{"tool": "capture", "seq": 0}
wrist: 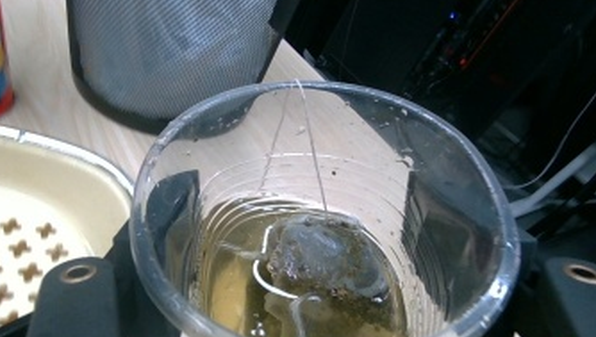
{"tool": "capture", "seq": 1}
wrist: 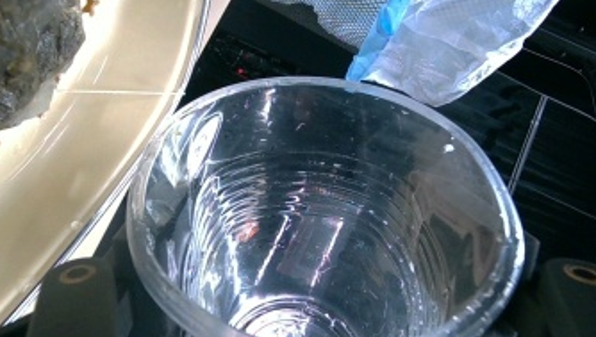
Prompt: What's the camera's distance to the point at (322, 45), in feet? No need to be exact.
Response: ~6 ft

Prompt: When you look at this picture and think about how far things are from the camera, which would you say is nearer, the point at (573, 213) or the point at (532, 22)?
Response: the point at (532, 22)

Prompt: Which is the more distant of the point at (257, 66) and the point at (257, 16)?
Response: the point at (257, 66)

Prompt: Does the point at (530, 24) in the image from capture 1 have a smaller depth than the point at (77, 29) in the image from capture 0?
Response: yes

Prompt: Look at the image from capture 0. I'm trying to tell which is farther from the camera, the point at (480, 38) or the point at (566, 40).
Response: the point at (480, 38)

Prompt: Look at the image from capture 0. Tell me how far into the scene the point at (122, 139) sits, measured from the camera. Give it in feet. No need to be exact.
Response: ~1 ft

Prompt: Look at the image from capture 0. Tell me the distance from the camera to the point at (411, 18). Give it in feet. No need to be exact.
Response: ~5 ft

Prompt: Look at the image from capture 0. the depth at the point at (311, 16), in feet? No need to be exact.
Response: ~6 ft

